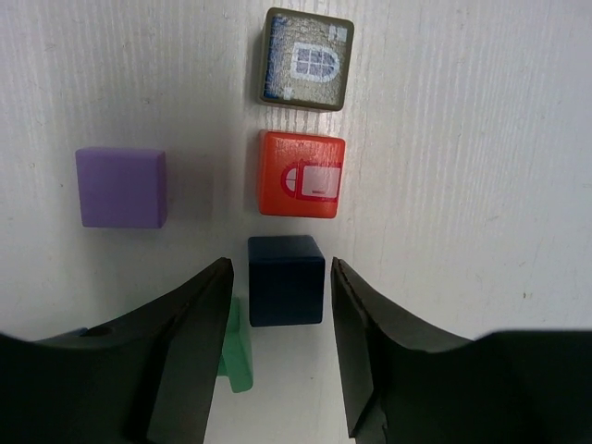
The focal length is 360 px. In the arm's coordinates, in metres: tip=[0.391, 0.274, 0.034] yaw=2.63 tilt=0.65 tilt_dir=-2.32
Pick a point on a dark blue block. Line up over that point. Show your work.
Dark blue block: at (287, 264)
Going straight down, the gripper lands at: (280, 267)
Offset right in the image ~ 0.001 m
Offset up in the image ~ 0.004 m
Image right, in the arm's axes = (cos(yaw), sin(yaw)) = (cos(2.63), sin(2.63)) = (-0.872, 0.490)
Image up, in the arm's axes = (-sin(yaw), cos(yaw)) = (-0.490, -0.872)
Move = offset right * image right + offset up * image up = 0.001 * (-0.872, 0.490) + 0.004 * (-0.490, -0.872) = (-0.003, -0.003) m
Goal = tip + move = (0.391, 0.274) + (-0.003, -0.003) = (0.388, 0.271) m
Length of the move = sqrt((-0.003)**2 + (-0.003)**2) = 0.004 m
Lined up before moving (within 0.02 m)? 0.004 < 0.02, so yes
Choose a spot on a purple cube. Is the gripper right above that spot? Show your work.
Purple cube: at (122, 180)
Going straight down, the gripper lands at: (280, 267)
Offset right in the image ~ -0.060 m
Offset up in the image ~ 0.035 m
Image right, in the arm's axes = (cos(yaw), sin(yaw)) = (cos(2.63), sin(2.63)) = (-0.872, 0.490)
Image up, in the arm's axes = (-sin(yaw), cos(yaw)) = (-0.490, -0.872)
Move = offset right * image right + offset up * image up = -0.060 * (-0.872, 0.490) + 0.035 * (-0.490, -0.872) = (0.035, -0.060) m
Goal = tip + move = (0.391, 0.274) + (0.035, -0.060) = (0.426, 0.214) m
Length of the move = sqrt(0.035**2 + (-0.060)**2) = 0.069 m
Lined up (within 0.02 m)? 0.069 >= 0.02, so no
